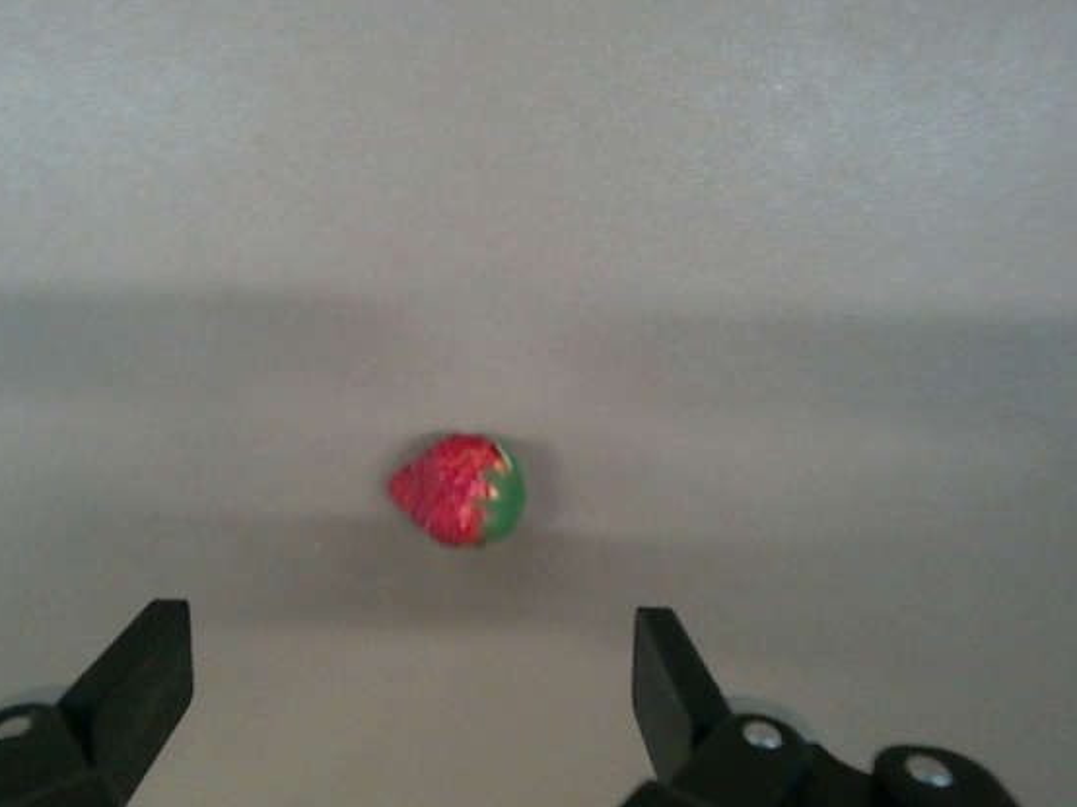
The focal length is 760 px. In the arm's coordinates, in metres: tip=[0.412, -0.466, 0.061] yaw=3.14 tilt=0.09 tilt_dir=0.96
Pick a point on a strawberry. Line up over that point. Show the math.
Strawberry: pixel (461, 491)
Going straight down, the gripper lands at: (437, 534)
Offset right in the image ≈ 0.009 m
Offset up in the image ≈ 0.022 m
Image right, in the arm's axes = (cos(yaw), sin(yaw)) = (cos(3.14), sin(3.14)) = (-1.000, 0.002)
Image up, in the arm's axes = (-sin(yaw), cos(yaw)) = (-0.002, -1.000)
Move = offset right × image right + offset up × image up = 0.009 × (-1.000, 0.002) + 0.022 × (-0.002, -1.000) = (-0.009, -0.022) m
Target = tip + move = (0.412, -0.466) + (-0.009, -0.022) = (0.403, -0.488) m
Length of the move = √((-0.009)² + (-0.022)²) = 0.024 m
Lined up before the move (within 0.02 m)? 0.024 ≥ 0.02, so no
